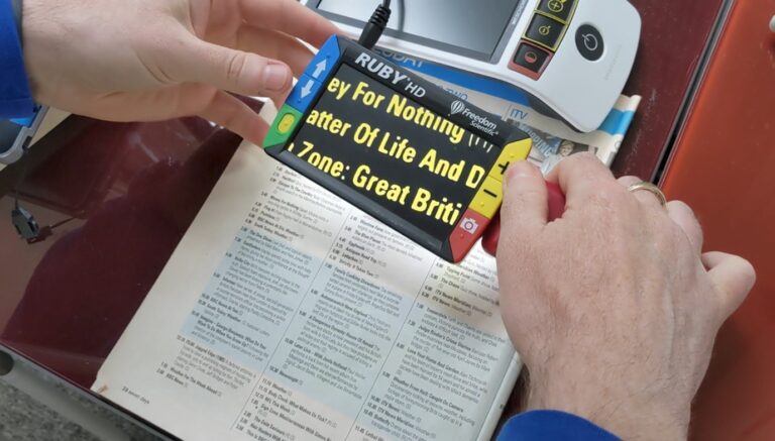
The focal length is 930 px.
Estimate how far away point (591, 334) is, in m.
0.433
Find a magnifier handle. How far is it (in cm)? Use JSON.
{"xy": [553, 215], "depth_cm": 47.0}
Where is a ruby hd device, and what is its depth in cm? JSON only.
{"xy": [397, 147], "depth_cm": 49.5}
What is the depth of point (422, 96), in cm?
49.7
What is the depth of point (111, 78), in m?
0.508
